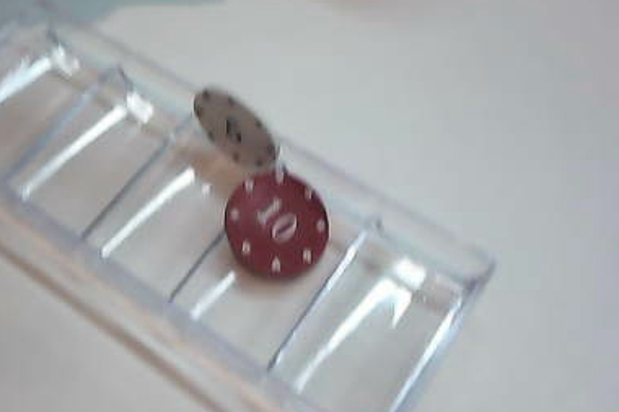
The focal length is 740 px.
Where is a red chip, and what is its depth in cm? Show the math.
Position in the image: (276, 219)
Edge pixels: (260, 175), (293, 275)
Size in the image = sqrt((293 - 260)**2 + (275 - 175)**2) = 105 px
Actual size ~ 3.8 cm
Distance = focal length * actual size / size in the image = 740 * 3.8 / 105 = 26.8 cm
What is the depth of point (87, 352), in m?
0.260
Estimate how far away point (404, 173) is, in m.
0.286
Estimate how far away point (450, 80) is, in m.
0.306
